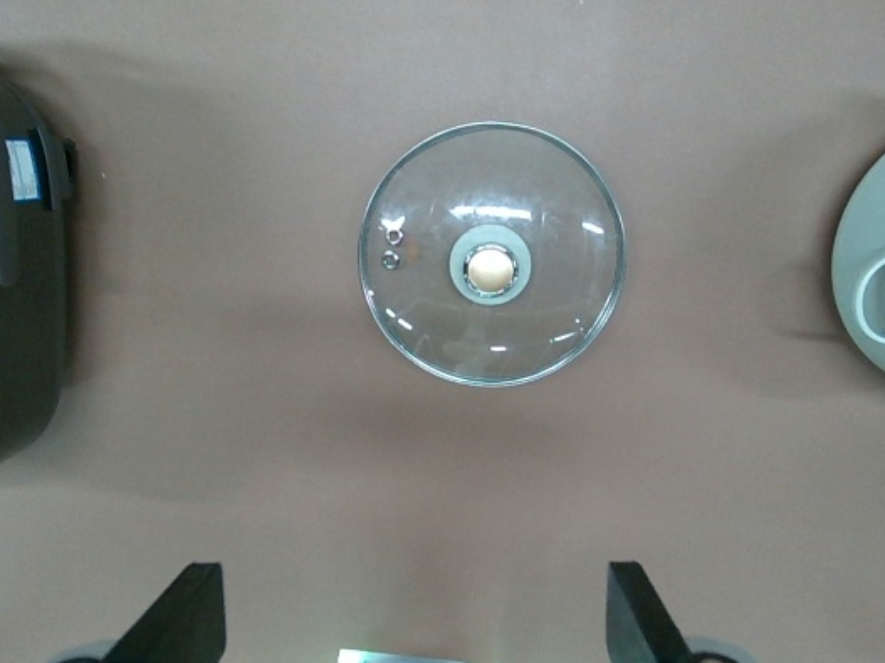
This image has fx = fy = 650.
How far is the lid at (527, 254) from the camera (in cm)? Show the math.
Physical size ≈ 23.7 cm
Edges: (360, 254), (623, 254)
Apparent size = 623 − 360 = 263 px
Distance from the camera = focal length × physical size / apparent size = 650 × 23.7 / 263 = 58.6 cm
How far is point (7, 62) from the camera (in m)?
0.557
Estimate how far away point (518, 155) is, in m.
0.565
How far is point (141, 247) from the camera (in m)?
0.594
